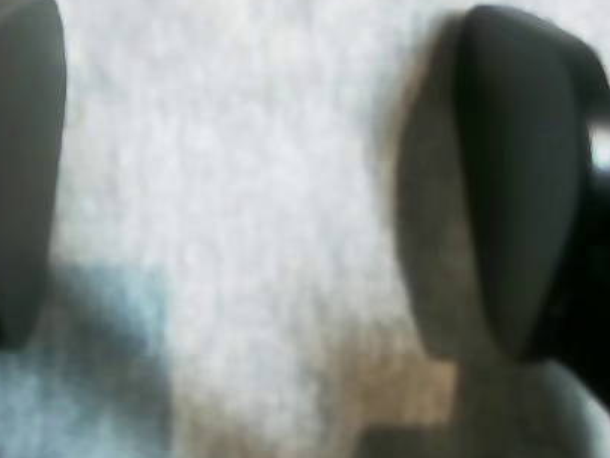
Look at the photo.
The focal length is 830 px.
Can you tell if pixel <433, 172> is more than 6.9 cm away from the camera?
yes
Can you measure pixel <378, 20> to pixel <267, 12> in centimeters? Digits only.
1.8
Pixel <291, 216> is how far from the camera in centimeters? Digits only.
12.9
